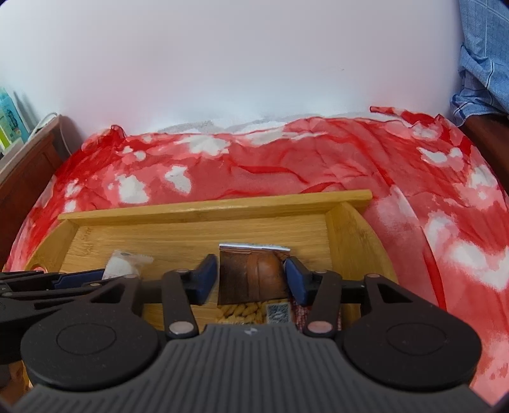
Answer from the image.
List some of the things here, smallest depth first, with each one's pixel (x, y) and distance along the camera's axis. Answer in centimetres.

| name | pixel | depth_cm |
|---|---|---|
| clear plastic packet | [120, 263] | 17.6 |
| red white blanket | [439, 212] | 18.7 |
| wooden tray | [326, 230] | 18.9 |

